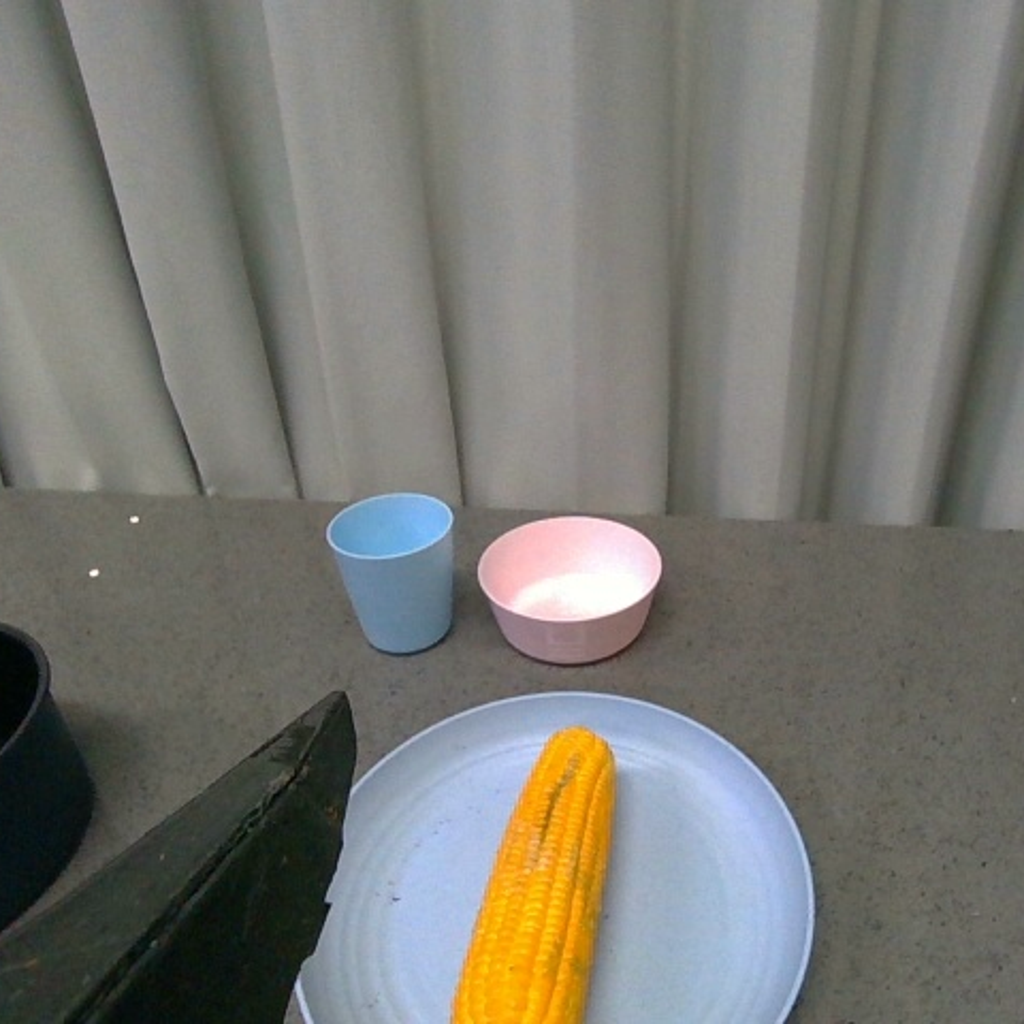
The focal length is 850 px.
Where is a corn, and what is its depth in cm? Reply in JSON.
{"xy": [528, 958], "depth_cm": 31.4}
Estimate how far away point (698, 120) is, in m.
0.580
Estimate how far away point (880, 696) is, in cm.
51.8
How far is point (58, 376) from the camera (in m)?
0.678
